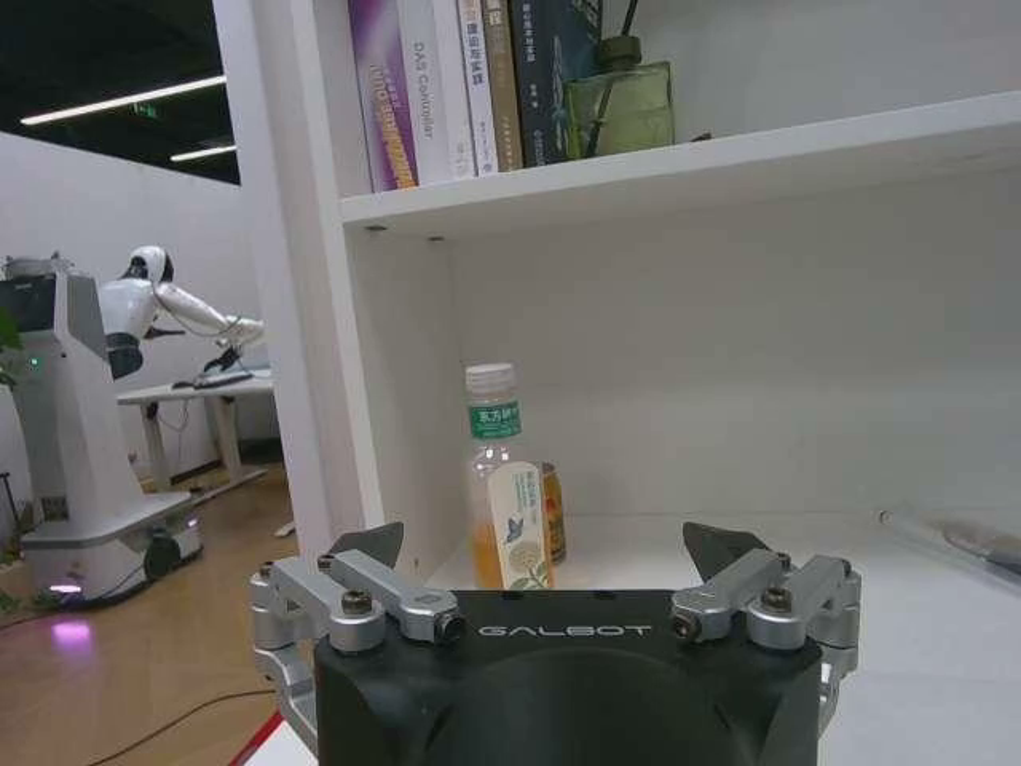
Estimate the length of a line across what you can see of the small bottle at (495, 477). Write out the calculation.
True size ≈ 5.9 cm
Endpoints: (468, 480), (541, 474)
Size in pixels = sqrt((541 - 468)^2 + (480 - 474)^2) = 73 px
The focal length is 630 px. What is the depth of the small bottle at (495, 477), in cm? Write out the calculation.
Depth = focal length * true size / size in pixels = 630 * 5.9 / 73 = 50.9 cm
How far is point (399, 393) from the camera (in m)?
0.562
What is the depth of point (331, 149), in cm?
47.9
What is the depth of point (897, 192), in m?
0.595
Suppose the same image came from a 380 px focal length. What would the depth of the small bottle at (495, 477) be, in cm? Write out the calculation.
Depth = focal length * true size / size in pixels = 380 * 5.9 / 73 = 30.7 cm
